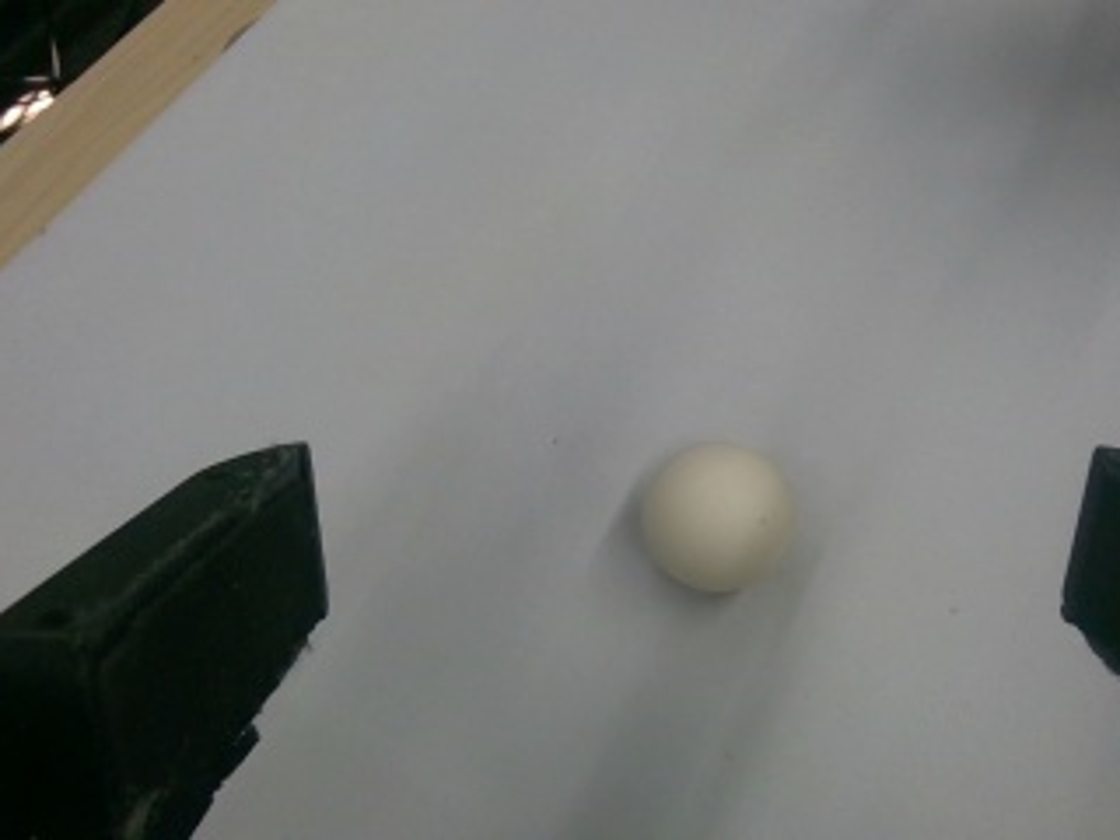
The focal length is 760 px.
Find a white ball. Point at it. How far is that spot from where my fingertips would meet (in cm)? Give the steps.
Where the fingertips would meet: at (695, 463), depth: about 11.2 cm
White ball: at (715, 502), depth: about 18.7 cm
Forward = object depth - fingertip depth = 18.7 - 11.2 = 7.5 cm
Right of the fingertips: about 1.2 cm
Down from the fingertips: about 1.4 cm
Distance = sqrt(forward^2 + right^2 + down^2) = sqrt(7.5^2 + 1.2^2 + 1.4^2) = 7.7 cm
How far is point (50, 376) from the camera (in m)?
0.272
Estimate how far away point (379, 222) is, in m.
0.291
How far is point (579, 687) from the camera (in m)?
0.207
